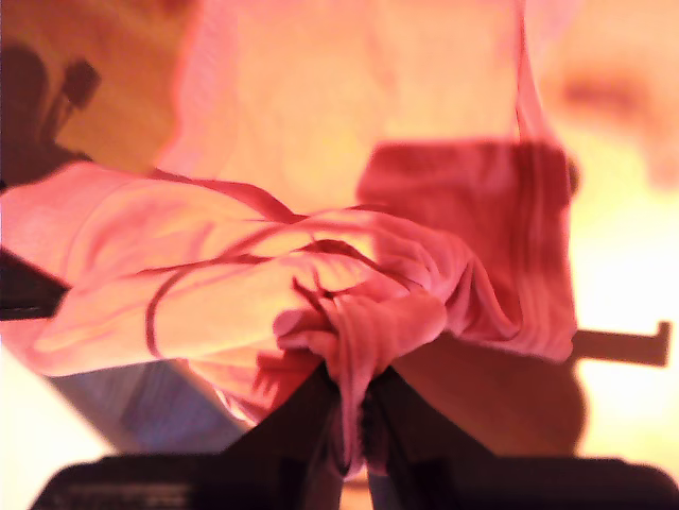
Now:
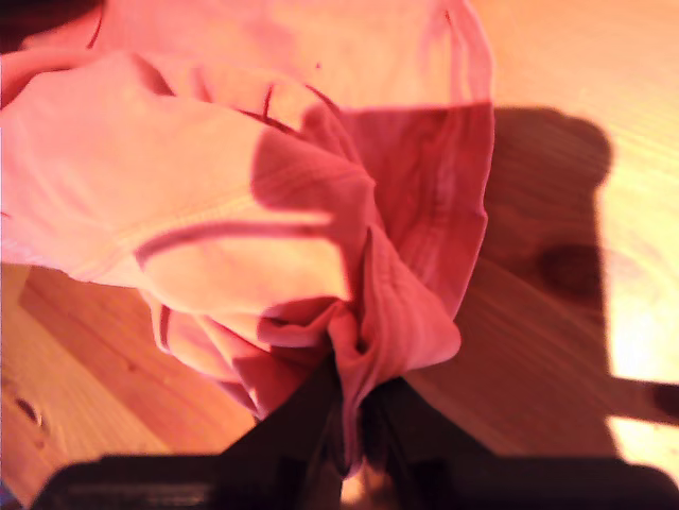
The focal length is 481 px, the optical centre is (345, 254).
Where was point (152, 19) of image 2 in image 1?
out of view
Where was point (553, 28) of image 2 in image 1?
out of view
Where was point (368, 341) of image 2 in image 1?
moved
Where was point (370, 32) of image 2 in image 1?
out of view
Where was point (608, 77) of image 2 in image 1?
out of view
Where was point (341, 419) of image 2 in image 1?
on the gripper
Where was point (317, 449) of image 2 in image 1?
on the gripper
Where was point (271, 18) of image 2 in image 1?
out of view
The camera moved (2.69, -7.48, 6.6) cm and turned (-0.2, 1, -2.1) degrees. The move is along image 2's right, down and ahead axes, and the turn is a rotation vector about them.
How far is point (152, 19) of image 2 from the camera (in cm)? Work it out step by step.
Match in image 1: out of view, so can't triangulate
Estimated depth ≈ 20.9 cm
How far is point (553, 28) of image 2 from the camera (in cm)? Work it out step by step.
Match in image 1: out of view, so can't triangulate
Estimated depth ≈ 15.5 cm
